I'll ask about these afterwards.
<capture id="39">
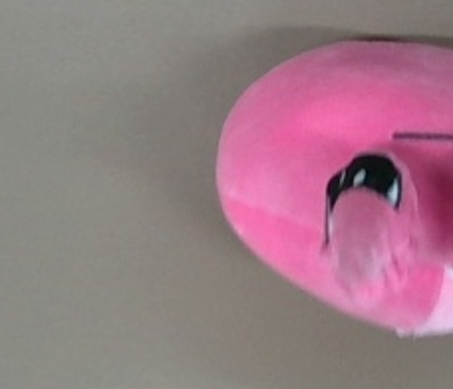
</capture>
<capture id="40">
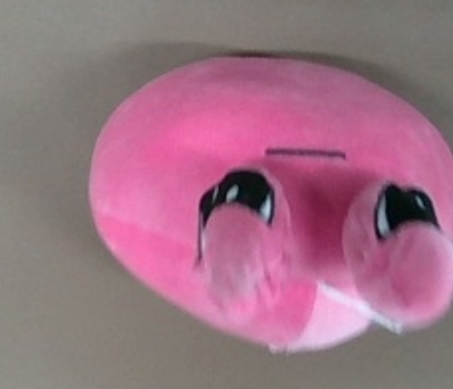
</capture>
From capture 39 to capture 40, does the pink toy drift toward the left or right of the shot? left
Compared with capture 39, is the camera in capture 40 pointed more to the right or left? right
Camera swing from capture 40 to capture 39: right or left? left
